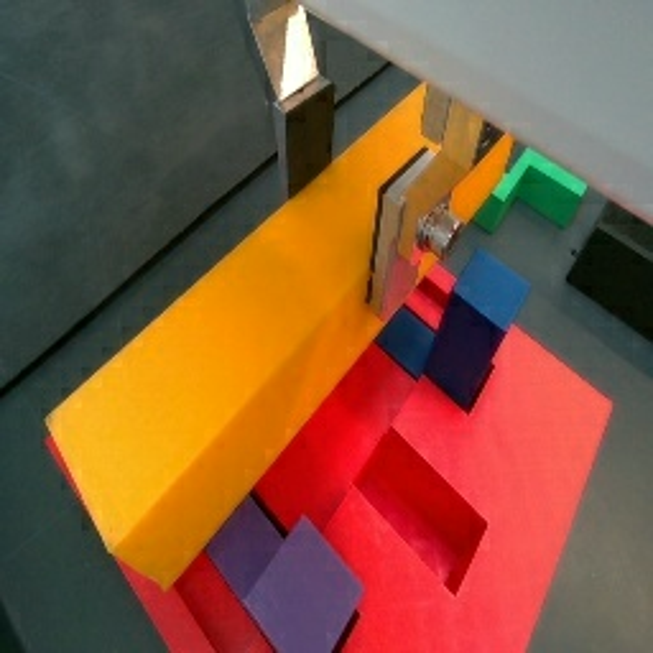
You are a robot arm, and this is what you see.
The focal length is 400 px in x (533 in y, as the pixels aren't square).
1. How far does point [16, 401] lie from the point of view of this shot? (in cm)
28.2 centimeters
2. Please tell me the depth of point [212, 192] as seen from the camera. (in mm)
366 millimeters
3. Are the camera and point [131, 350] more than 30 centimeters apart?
no
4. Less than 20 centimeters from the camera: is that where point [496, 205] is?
no
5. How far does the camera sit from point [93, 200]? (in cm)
30.9 centimeters
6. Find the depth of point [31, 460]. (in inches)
10.4 inches
